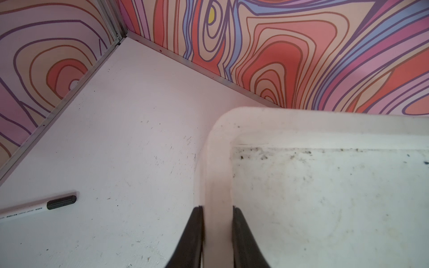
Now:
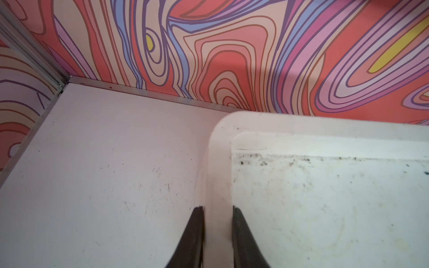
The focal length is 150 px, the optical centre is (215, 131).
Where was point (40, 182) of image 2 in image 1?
[92, 118]
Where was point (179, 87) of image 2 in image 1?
[223, 67]
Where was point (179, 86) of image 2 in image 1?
[224, 66]
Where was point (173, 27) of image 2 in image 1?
[241, 5]
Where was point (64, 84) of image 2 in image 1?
[122, 36]
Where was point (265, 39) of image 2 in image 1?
[331, 38]
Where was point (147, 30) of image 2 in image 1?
[213, 2]
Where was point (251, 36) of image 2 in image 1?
[317, 33]
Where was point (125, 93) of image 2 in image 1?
[172, 59]
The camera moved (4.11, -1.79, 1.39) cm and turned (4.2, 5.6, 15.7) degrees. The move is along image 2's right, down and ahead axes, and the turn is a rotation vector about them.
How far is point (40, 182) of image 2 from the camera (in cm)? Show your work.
Match in image 1: (92, 118)
Lens distortion: small
With the camera's turn undone = (92, 118) rotated by (-4.2, -5.6, -15.7) degrees = (67, 167)
Disparity in x = 67 - 40 = 27 px
Pixels from centre = 67 - 215 = -148 px
Depth = (focal length * move right - pixels from centre * move ahead) / disparity = (150 * 4.11 - (-148) * 1.39) / 27 = (616.5 - (-205.72)) / 27 = 822.22 / 27 = 30.5 cm
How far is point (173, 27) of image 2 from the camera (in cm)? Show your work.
Match in image 1: (241, 5)
Lens distortion: small, but non-square pixels can throw off triangulation
Depth by eye ≈ 28.9 cm
